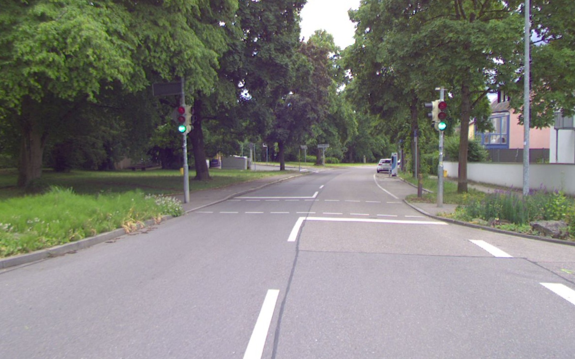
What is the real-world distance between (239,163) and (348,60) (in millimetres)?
27782

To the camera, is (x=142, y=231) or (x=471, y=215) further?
(x=471, y=215)

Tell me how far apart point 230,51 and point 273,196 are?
5.94 meters

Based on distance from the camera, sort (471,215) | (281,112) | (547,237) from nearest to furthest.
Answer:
1. (547,237)
2. (471,215)
3. (281,112)

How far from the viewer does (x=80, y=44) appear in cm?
1056

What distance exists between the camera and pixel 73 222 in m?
7.61

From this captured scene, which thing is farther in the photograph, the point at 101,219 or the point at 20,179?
the point at 20,179

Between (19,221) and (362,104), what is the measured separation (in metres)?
27.2

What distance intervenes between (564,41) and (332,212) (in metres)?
9.63

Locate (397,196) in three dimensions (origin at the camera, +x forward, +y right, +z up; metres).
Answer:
(18.46, 4.07, -0.59)

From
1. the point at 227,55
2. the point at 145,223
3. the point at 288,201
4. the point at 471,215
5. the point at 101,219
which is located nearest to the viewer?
the point at 101,219

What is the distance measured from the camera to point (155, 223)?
34.1 ft

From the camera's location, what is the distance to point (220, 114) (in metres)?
26.2

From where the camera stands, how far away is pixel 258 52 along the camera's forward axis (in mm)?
20266

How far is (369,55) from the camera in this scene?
3045cm

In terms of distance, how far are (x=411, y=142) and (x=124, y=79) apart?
79.1 feet

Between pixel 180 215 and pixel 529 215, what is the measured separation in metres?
7.80

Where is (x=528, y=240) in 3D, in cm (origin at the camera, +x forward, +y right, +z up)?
(875, 417, -100)

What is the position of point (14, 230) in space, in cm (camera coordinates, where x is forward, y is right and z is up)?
(679, -388, -69)

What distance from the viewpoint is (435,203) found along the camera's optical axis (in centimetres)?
1507

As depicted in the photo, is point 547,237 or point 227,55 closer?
point 547,237

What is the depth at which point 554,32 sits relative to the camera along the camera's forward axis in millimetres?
18655

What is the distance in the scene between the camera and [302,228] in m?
9.52
